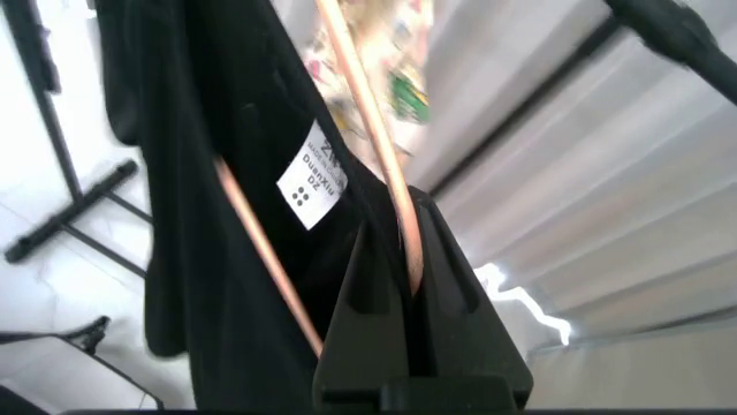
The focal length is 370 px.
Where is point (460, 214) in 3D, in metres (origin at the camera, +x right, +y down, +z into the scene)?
(0.342, 0.029, 1.338)

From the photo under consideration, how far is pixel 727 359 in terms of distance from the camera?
94.4cm

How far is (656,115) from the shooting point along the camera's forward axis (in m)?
0.795

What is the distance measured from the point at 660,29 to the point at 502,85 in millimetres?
642

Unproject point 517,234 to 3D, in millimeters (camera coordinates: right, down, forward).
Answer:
(519, 94, 1259)

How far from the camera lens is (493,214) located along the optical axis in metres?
1.256

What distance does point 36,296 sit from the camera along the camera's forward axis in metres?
0.906

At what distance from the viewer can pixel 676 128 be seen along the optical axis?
2.601 ft

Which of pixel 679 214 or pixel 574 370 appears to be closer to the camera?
pixel 679 214

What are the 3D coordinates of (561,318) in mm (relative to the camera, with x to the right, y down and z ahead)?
(786, 447, 1474)

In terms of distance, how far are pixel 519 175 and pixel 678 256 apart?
475 millimetres

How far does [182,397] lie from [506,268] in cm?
114.1

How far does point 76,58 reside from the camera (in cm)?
126.8

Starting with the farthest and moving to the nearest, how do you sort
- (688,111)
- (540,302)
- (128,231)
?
1. (540,302)
2. (128,231)
3. (688,111)

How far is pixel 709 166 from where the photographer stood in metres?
0.812

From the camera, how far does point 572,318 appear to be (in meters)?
1.431

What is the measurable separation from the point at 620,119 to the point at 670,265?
507mm

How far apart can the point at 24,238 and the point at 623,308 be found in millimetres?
1791

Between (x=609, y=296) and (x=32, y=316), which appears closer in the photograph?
(x=32, y=316)

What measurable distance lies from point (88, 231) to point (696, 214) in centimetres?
160.6

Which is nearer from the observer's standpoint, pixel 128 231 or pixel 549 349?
pixel 128 231

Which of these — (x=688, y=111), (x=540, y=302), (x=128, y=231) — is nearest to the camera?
(x=688, y=111)

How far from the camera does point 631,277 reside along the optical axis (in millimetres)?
1138
